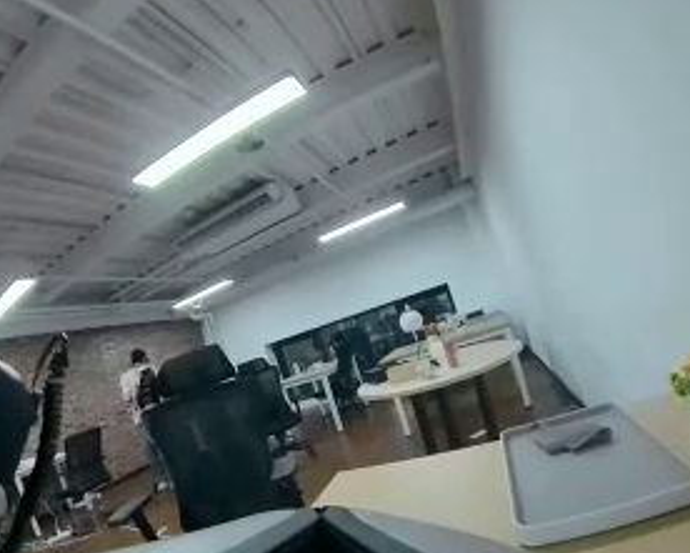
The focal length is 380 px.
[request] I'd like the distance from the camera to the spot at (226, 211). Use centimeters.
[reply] It's about 415.6cm away.
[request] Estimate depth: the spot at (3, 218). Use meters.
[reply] That's 2.721m.
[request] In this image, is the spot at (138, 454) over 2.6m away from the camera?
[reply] Yes.
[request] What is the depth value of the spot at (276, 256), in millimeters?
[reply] 4784mm from the camera.
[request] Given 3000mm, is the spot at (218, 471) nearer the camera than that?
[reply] Yes.
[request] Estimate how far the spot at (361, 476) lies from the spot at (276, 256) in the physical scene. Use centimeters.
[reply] It's about 412.2cm.
